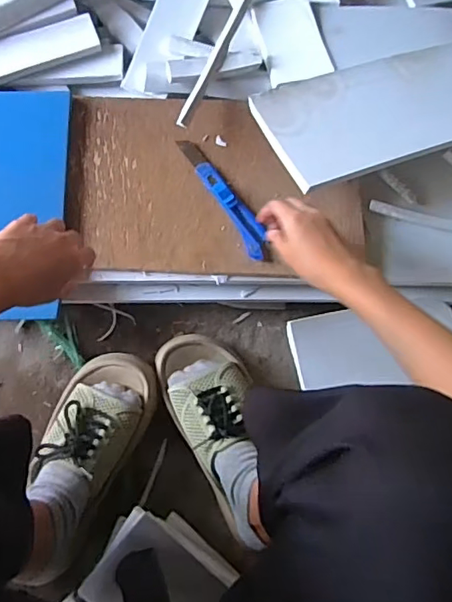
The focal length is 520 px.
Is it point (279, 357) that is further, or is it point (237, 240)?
point (279, 357)

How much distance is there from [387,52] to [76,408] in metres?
0.587

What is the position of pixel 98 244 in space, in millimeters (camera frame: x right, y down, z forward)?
(-152, -69, 606)

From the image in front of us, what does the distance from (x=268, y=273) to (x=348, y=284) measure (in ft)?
0.523

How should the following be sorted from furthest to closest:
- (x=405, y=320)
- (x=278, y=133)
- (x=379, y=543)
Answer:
1. (x=278, y=133)
2. (x=405, y=320)
3. (x=379, y=543)

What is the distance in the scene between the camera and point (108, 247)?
608 mm

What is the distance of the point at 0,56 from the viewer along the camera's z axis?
0.626 meters

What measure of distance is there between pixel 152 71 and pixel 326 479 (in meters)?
0.535

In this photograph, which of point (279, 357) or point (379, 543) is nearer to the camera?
point (379, 543)

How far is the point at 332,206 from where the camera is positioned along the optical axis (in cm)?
62.2

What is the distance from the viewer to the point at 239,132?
628 mm

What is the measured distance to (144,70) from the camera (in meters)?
0.640

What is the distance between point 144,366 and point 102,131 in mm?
294

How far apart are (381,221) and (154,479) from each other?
404mm

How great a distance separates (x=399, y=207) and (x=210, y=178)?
0.234 meters

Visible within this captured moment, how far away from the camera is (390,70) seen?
0.642 m

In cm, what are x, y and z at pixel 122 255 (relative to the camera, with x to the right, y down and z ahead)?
(-12.2, -5.7, 60.6)

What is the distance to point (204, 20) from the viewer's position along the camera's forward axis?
0.664 meters

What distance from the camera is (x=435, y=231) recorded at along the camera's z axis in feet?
2.142

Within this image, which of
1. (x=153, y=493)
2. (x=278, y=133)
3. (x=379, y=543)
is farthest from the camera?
(x=153, y=493)

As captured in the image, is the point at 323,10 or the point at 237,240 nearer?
the point at 237,240

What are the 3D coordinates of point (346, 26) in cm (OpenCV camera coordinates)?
(16.5, -37.5, 67.3)

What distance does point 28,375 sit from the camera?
651 millimetres
